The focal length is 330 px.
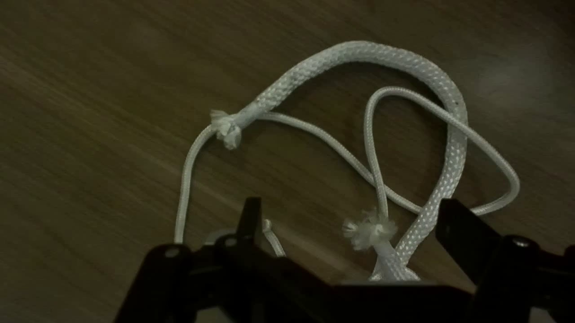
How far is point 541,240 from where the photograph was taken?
0.27 meters

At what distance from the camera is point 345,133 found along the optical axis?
0.841 feet

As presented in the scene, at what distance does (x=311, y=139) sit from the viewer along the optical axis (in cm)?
25.7

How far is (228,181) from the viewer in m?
0.26

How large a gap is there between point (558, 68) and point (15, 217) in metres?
0.44

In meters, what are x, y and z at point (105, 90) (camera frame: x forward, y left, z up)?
(0.252, 0.141, 0.056)

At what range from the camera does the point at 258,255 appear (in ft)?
0.34

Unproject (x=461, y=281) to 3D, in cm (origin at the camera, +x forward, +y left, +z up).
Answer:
(27.7, -14.4, -10.0)

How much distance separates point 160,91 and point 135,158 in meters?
0.06

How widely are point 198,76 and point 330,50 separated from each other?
10.0 cm

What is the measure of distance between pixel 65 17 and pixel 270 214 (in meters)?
0.21

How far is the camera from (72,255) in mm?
277

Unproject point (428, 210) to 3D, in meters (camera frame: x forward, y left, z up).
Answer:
(0.258, -0.109, -0.037)

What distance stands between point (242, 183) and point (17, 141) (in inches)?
7.07

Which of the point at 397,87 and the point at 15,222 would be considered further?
the point at 15,222

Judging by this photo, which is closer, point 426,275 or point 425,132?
point 425,132

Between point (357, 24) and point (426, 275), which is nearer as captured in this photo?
point (357, 24)

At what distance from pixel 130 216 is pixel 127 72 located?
4.51 inches

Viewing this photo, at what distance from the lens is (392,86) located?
24.9 centimetres

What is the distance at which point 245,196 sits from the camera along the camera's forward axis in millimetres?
266

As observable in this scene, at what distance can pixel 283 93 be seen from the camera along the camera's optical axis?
0.804ft
